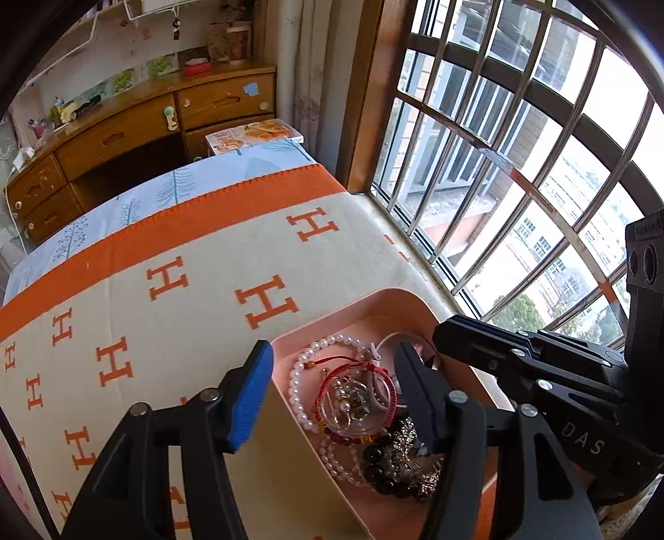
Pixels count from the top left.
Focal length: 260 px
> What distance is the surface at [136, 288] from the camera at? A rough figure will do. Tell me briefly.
Its depth is about 22 centimetres.
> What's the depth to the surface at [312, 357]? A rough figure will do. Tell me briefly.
20 centimetres from the camera.
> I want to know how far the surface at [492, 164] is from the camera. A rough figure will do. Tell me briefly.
About 42 centimetres from the camera.
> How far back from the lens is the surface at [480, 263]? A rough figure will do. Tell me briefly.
Its depth is about 55 centimetres.
